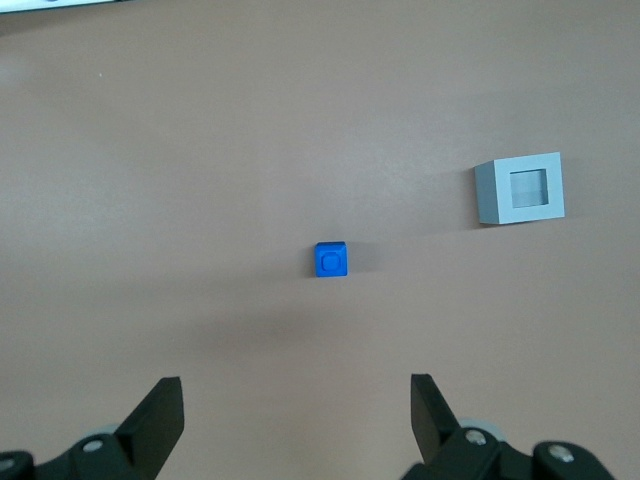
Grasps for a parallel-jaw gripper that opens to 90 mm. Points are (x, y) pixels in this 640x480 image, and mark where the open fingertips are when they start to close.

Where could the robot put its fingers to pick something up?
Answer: [[309, 259], [353, 258]]

